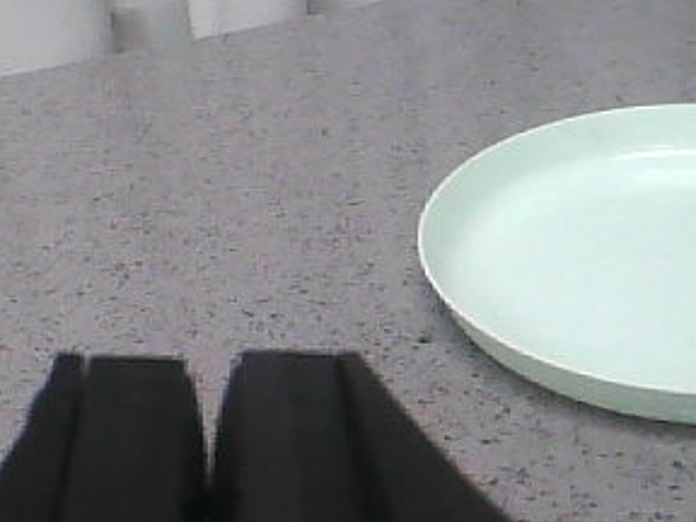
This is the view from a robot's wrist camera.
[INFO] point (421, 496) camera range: 9 centimetres.
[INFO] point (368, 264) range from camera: 47 centimetres.
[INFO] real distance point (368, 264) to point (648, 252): 10 centimetres.
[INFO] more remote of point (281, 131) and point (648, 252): Point (281, 131).
